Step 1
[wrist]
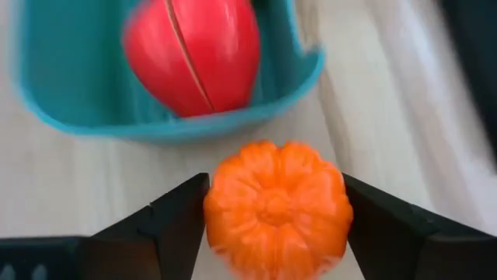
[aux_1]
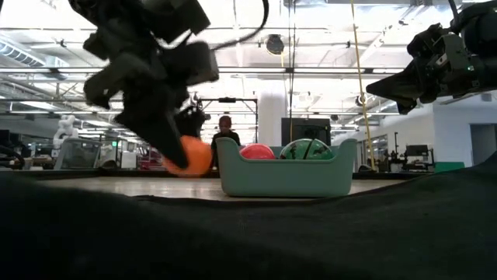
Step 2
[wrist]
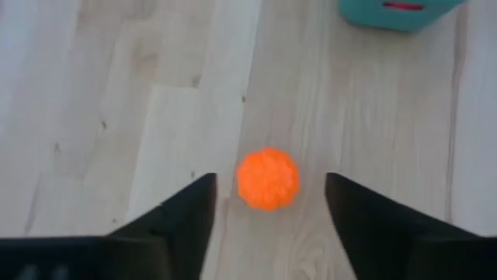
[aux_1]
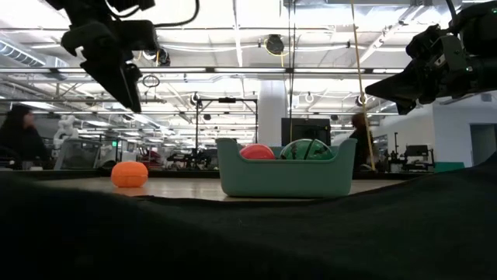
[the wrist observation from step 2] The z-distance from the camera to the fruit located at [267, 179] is 19.2 cm.
